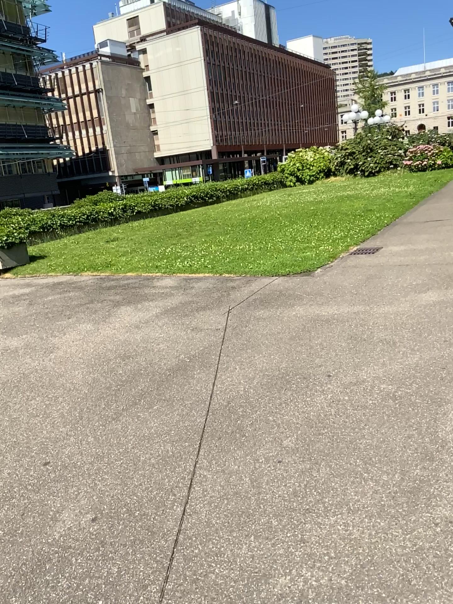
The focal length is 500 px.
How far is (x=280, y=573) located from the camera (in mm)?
1787

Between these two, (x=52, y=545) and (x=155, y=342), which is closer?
(x=52, y=545)

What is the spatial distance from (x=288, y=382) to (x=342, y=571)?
1587 millimetres

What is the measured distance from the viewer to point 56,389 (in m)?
3.66

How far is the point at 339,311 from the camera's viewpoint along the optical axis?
4.68 metres

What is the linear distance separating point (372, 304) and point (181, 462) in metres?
2.85

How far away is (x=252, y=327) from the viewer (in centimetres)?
451

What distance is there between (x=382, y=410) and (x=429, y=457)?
485 millimetres

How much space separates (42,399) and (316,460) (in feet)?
6.73

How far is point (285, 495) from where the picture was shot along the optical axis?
2197 millimetres

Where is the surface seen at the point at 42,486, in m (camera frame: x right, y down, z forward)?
(-0.92, 0.96, 2.52)

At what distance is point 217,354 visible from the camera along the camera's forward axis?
3.96 meters

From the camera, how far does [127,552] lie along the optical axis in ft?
6.57

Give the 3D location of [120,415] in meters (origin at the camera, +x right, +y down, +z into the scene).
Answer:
(-0.66, 0.75, 3.15)

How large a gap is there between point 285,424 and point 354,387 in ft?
1.94

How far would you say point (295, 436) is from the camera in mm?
2650

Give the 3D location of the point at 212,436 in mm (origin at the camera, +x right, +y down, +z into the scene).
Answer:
(-72, 775, 2752)

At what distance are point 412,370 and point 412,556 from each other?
1587 mm

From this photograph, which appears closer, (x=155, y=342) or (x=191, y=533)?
(x=191, y=533)

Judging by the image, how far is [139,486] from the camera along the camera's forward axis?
2410 millimetres
